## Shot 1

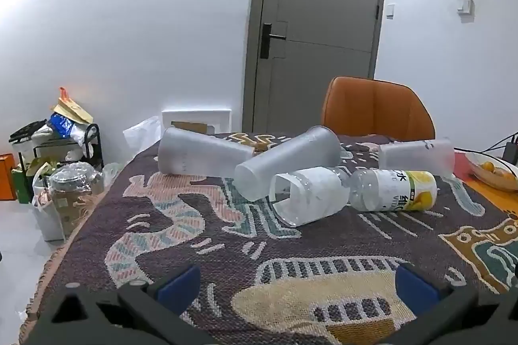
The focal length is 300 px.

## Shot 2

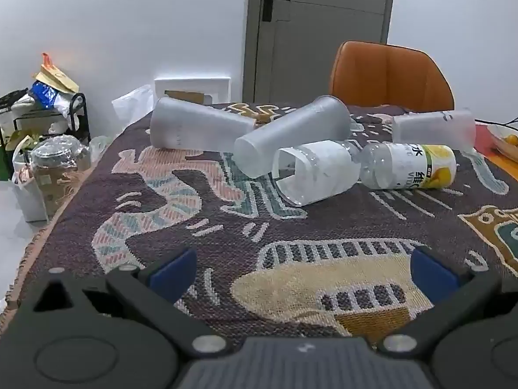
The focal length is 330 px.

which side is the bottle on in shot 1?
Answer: right
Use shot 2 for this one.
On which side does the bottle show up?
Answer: right
